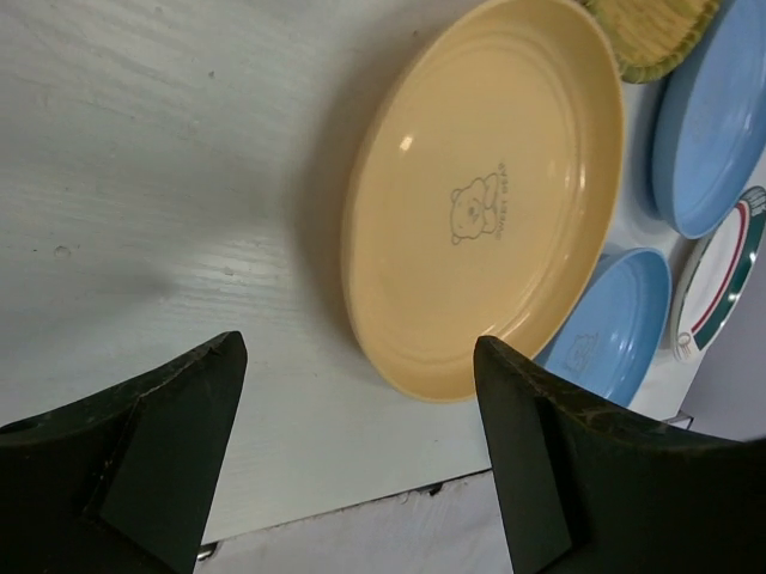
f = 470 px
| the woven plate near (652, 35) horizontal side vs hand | right |
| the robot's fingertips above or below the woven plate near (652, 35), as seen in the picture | below |
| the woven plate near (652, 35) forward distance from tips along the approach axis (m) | 0.207 |
